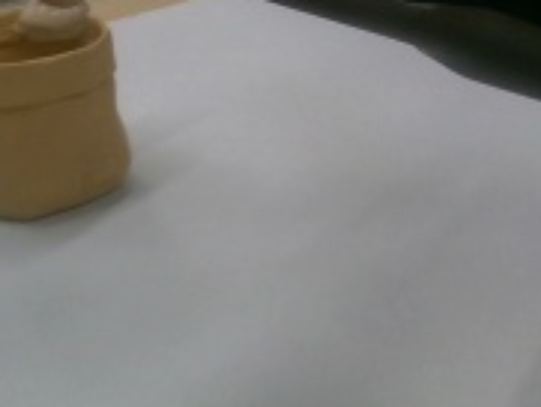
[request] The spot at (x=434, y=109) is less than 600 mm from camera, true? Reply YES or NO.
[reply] YES.
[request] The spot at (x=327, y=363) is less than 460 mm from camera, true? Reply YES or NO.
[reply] YES.
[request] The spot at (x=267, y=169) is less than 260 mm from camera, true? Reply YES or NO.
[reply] NO.
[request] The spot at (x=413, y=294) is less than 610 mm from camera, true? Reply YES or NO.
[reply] YES.
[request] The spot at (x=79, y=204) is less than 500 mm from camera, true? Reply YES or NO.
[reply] YES.
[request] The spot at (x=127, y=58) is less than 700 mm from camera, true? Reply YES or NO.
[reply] YES.
